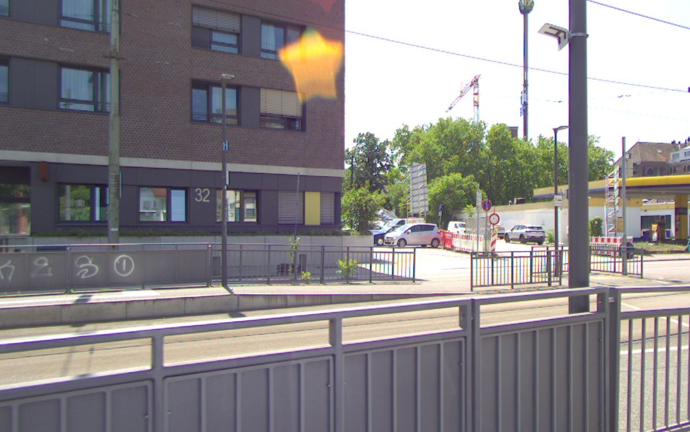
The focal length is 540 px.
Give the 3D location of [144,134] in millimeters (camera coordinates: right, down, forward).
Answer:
(-7680, -2984, 20907)

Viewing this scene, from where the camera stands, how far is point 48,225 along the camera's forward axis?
1895 cm

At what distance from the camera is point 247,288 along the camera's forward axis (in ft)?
35.0

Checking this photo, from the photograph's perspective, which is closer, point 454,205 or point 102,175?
point 102,175

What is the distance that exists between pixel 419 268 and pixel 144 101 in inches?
477

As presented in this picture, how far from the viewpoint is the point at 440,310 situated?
32.0 ft

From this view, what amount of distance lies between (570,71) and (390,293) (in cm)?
943

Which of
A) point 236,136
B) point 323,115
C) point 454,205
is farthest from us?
point 454,205

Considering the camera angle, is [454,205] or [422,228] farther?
[454,205]

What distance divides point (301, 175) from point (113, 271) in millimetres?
12996

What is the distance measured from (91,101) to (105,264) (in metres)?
11.2

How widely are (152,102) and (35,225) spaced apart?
19.6 ft

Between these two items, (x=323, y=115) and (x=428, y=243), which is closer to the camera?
(x=323, y=115)

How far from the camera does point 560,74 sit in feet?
9.79

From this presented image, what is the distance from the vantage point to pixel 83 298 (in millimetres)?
9314

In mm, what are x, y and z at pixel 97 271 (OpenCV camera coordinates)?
(-5196, 1128, 11465)

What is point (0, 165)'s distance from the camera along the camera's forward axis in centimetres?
2065

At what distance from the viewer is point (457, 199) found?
7110cm

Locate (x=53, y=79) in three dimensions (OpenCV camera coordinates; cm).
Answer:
(-1052, -474, 1983)

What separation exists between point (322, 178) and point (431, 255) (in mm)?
6304

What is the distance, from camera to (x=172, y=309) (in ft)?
32.6

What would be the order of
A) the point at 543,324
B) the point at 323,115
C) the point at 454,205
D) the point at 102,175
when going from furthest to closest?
1. the point at 454,205
2. the point at 323,115
3. the point at 102,175
4. the point at 543,324

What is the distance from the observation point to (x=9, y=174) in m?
20.8
